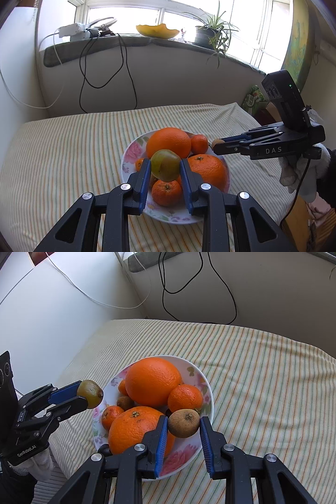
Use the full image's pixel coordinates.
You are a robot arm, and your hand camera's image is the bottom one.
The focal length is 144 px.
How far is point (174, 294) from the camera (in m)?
0.441
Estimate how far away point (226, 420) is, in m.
0.168
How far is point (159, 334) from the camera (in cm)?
30.0
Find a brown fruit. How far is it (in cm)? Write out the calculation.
Pixel: (184, 423)
Edges: (184, 409), (184, 438)
Span in the image = 438 − 409 = 29 px
True span ≈ 2.4 cm
Depth = focal length × true span ÷ span in the image = 144 × 2.4 ÷ 29 = 11.9 cm
